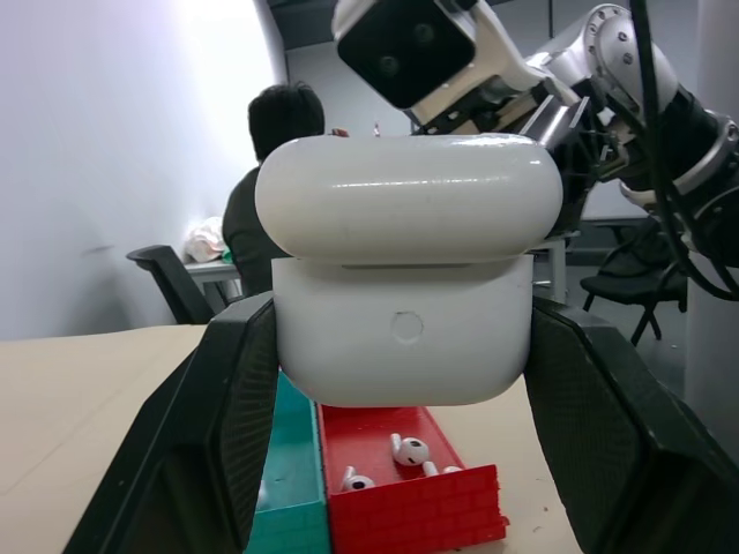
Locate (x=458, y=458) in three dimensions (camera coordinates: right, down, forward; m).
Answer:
(0.056, 0.110, 0.274)

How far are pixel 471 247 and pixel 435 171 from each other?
1.4cm

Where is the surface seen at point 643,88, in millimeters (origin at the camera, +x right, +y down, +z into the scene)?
(120, -82, 195)

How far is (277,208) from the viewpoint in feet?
0.257

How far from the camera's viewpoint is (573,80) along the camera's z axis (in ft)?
0.704

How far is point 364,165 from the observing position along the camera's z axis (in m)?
0.078

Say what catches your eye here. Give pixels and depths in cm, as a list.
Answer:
- red tray (404, 508): 19.5 cm

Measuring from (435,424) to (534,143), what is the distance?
0.265 meters

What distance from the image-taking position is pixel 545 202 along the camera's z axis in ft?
0.254

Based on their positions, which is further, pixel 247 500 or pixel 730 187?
pixel 730 187

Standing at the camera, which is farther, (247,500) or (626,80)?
(626,80)

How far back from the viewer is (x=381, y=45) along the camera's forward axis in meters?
0.169

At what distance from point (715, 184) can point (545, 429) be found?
0.256 m

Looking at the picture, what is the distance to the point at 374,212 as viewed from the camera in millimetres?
76

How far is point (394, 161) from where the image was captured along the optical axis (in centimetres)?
7.8

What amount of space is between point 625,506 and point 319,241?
0.198ft

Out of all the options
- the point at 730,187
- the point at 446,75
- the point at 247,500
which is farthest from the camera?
the point at 730,187

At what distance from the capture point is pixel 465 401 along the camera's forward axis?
8.8 centimetres
